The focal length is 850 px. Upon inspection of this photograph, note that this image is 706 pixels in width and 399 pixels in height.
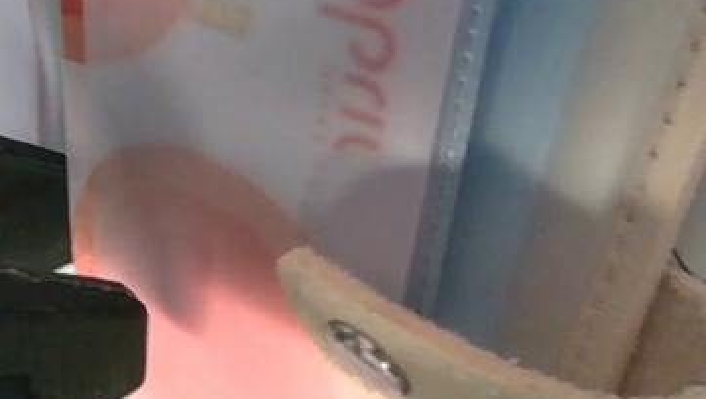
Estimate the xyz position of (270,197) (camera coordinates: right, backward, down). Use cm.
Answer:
(-1.0, -9.5, 0.0)

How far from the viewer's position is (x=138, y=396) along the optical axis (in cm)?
12.8

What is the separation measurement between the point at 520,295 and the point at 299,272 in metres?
0.021

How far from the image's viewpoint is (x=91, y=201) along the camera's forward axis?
4.54 inches

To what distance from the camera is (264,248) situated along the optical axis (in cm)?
9.8

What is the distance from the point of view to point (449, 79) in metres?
0.077

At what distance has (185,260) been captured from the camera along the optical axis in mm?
108

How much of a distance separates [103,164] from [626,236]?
0.067 meters

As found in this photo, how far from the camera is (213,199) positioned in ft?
0.331

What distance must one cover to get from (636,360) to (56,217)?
81 millimetres

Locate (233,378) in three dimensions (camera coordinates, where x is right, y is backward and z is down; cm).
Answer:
(-1.6, -11.1, 2.4)

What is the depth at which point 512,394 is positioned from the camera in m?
0.070

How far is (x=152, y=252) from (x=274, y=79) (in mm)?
35

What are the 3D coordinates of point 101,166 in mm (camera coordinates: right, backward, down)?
(-34, -111, -5)

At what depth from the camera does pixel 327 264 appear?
8.6cm

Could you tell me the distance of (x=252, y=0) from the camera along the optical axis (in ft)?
0.285

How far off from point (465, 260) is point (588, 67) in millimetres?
21
